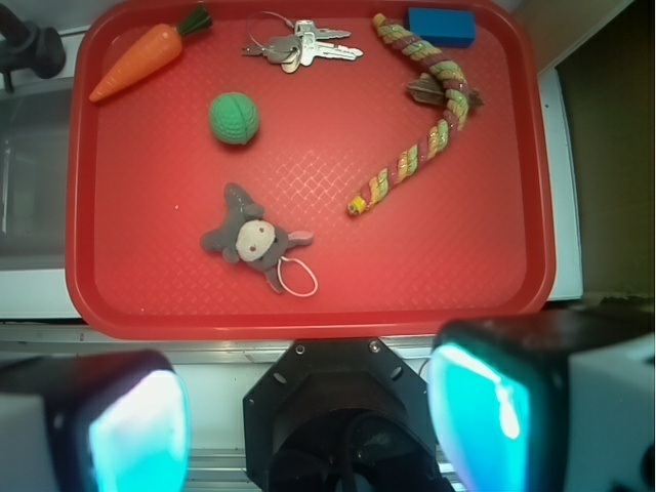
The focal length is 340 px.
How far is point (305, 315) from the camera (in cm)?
26.8
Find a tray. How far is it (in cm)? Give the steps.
Position in the image: (492, 278)
Edge pixels: (69, 169), (547, 169)
Span in the image = 547 - 69 = 478 px
Physical span ≈ 39.0 cm
Distance from the camera = focal length * physical span / span in the image = 340 * 39.0 / 478 = 27.7 cm
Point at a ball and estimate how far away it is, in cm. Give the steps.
Position in the image: (233, 117)
Edge pixels: (234, 92), (234, 145)
Span in the image = 145 - 92 = 53 px
Physical span ≈ 3.9 cm
Distance from the camera = focal length * physical span / span in the image = 340 * 3.9 / 53 = 25.0 cm
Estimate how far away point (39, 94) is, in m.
0.288
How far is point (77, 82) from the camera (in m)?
0.268
